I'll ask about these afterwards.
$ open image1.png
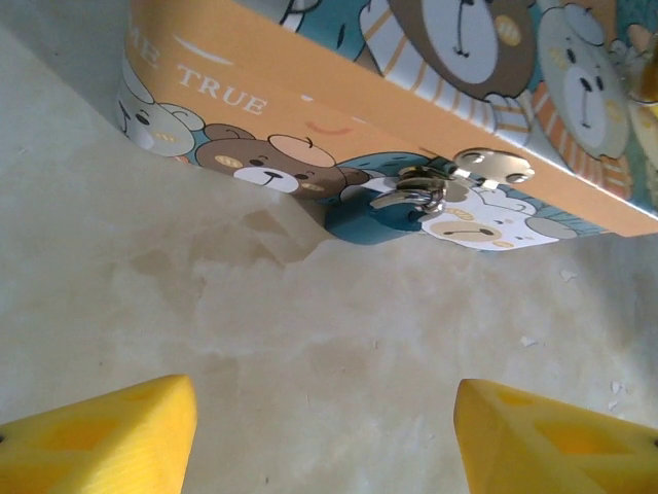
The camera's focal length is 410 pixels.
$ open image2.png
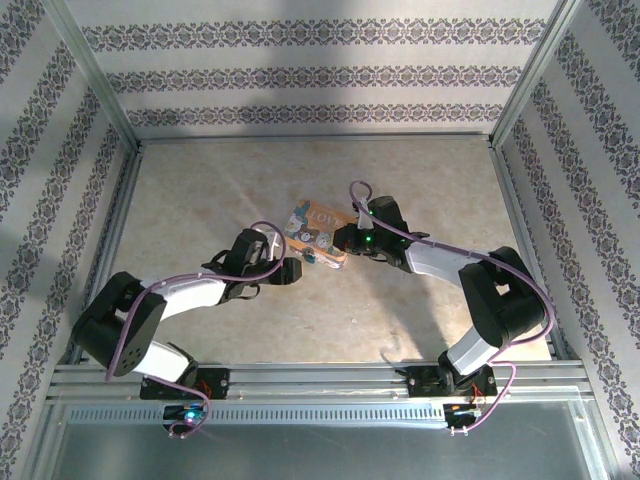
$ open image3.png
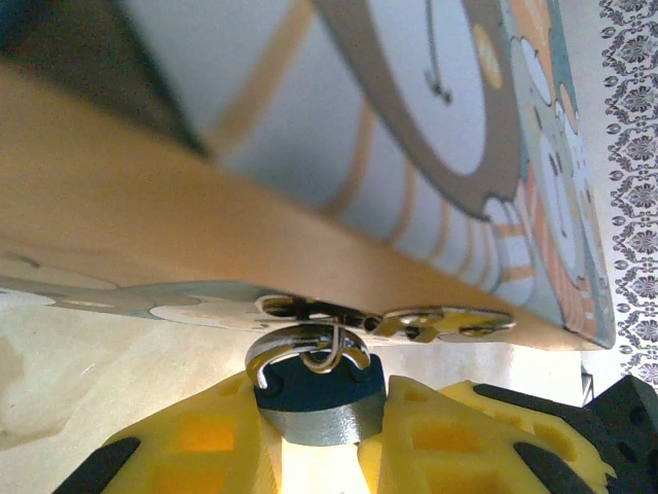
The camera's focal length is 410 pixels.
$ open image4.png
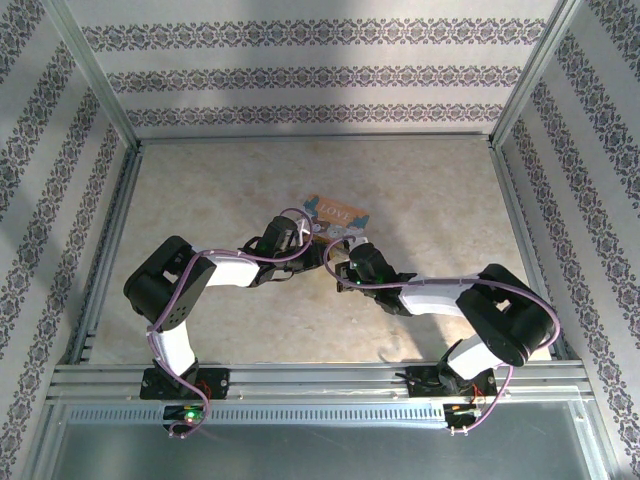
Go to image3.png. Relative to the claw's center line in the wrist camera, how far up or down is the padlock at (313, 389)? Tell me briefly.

Offset is 1.4 cm up.

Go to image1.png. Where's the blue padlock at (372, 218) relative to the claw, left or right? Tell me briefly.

Confirmed: right.

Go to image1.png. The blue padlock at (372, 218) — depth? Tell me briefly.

It's 13.0 cm away.

